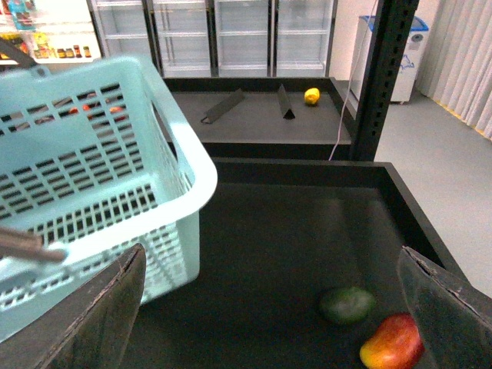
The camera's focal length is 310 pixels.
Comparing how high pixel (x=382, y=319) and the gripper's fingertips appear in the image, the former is lower.
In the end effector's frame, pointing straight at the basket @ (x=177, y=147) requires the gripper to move down.
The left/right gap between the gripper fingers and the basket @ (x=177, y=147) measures 70 mm to the left.
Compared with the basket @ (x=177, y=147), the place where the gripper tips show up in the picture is lower.
